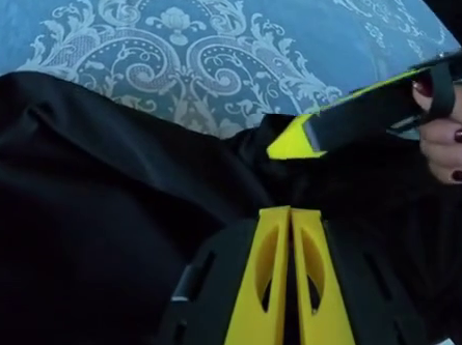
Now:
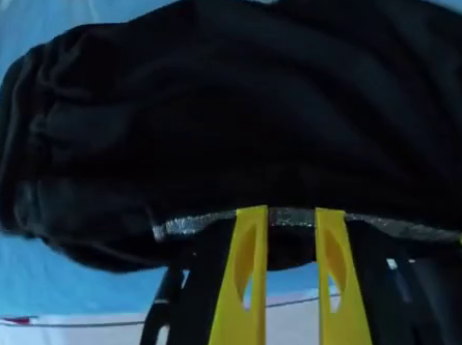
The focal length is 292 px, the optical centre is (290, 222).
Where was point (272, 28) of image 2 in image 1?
[91, 106]
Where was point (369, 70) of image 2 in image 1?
[205, 156]
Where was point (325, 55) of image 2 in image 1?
[151, 139]
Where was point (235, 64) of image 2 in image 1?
[42, 158]
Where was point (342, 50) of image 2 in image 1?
[173, 131]
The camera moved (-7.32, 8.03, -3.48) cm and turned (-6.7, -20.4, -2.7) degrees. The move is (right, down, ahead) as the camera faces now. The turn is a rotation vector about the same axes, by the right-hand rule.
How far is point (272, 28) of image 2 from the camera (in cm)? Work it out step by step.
In image 1: (91, 106)
Lens distortion: too large to triangulate
Estimated depth: about 29.5 cm
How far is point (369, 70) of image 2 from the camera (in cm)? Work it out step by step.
In image 1: (205, 156)
Lens distortion: too large to triangulate
Estimated depth: about 31.3 cm
